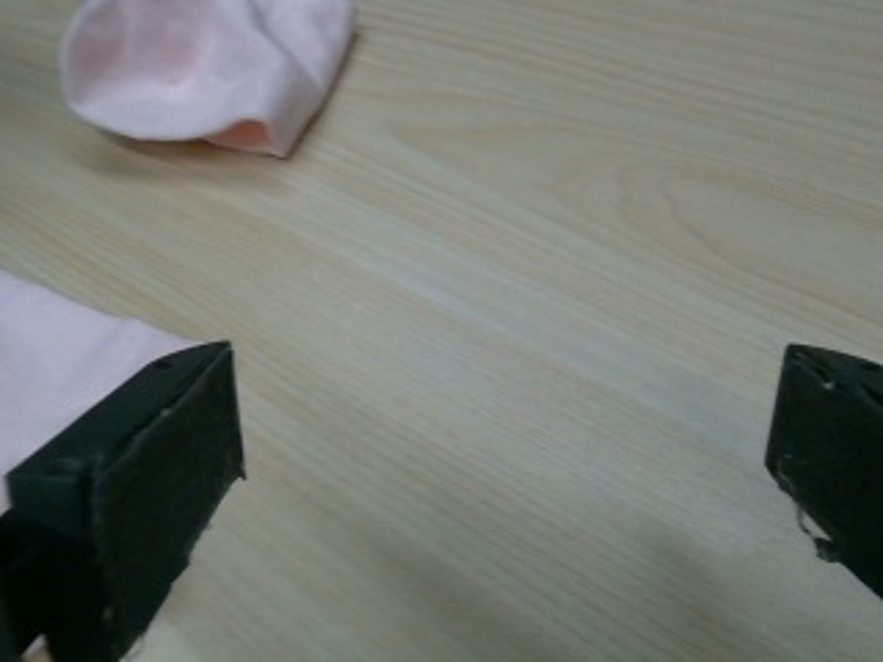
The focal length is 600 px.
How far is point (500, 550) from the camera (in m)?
0.123
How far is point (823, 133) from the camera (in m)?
0.180
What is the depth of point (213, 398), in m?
0.081
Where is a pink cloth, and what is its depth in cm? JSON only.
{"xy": [183, 70], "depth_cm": 21.5}
